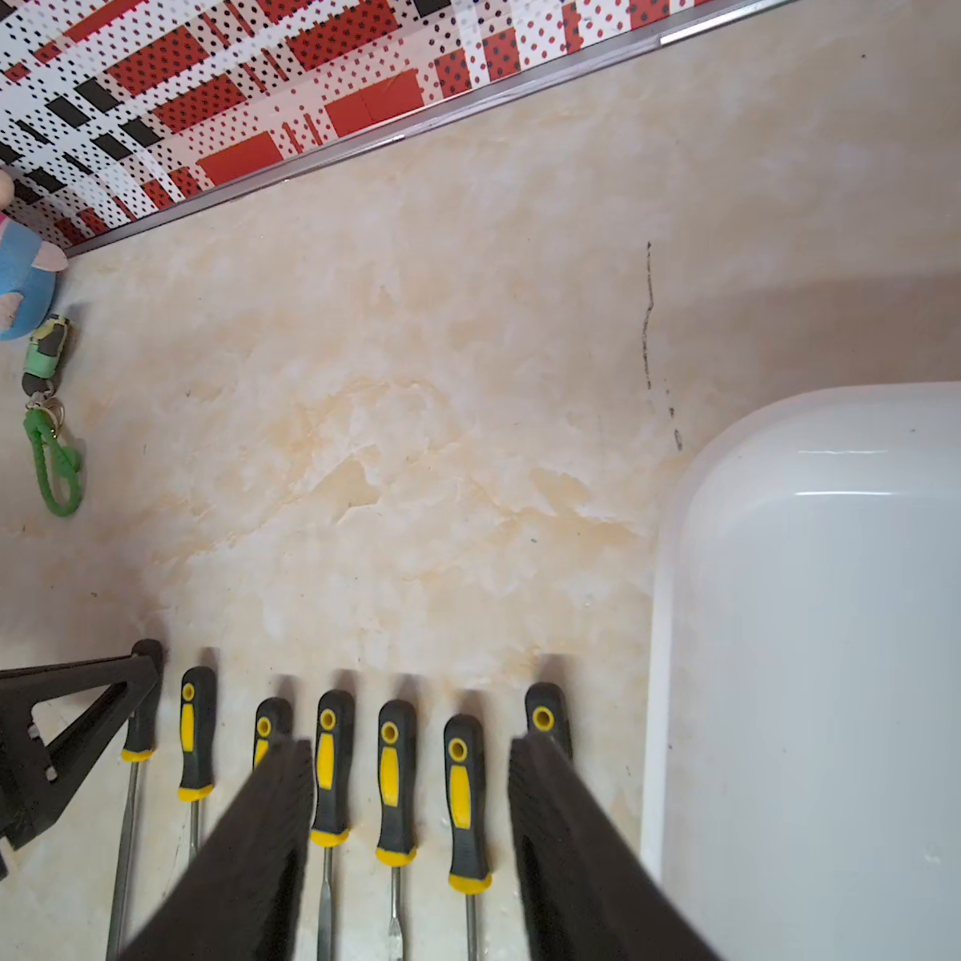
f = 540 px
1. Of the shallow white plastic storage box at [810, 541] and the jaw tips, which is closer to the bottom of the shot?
The jaw tips
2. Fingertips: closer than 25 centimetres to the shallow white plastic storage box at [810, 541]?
Yes
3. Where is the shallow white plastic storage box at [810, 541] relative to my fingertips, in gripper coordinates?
14.9 centimetres to the right; 2.1 centimetres down; 10.5 centimetres forward
